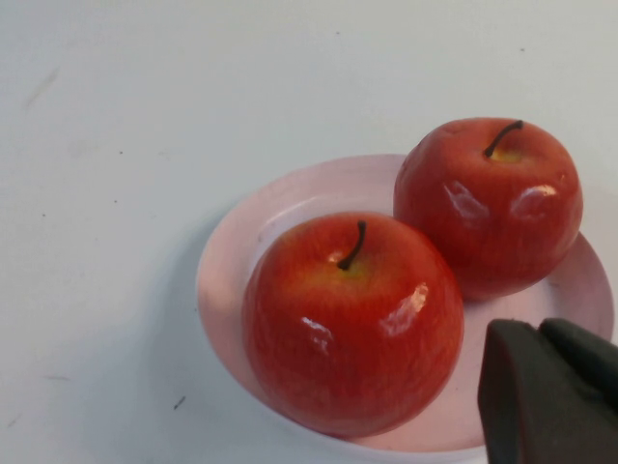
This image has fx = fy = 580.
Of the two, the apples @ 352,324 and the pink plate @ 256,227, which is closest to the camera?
apples

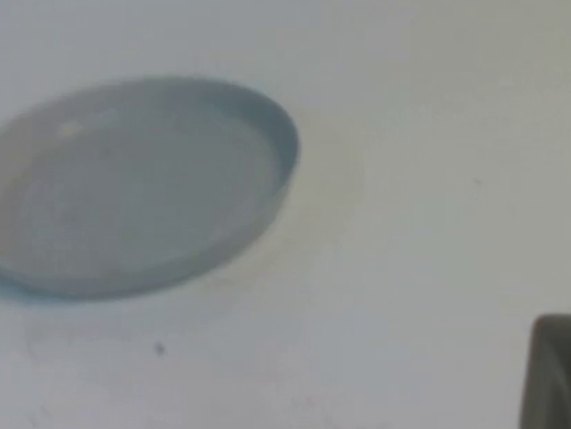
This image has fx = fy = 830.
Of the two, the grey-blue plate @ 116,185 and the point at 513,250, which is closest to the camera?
point at 513,250

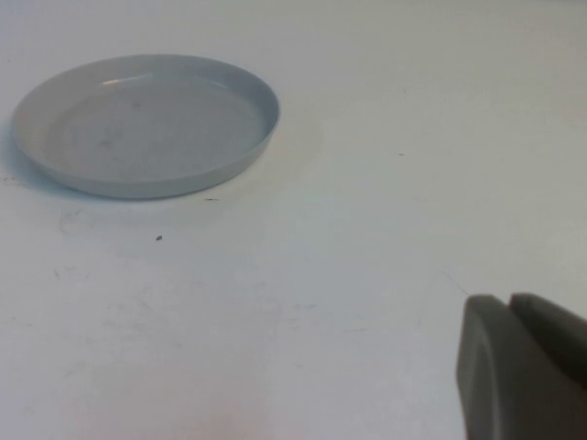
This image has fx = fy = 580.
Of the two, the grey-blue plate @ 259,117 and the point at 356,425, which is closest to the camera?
point at 356,425

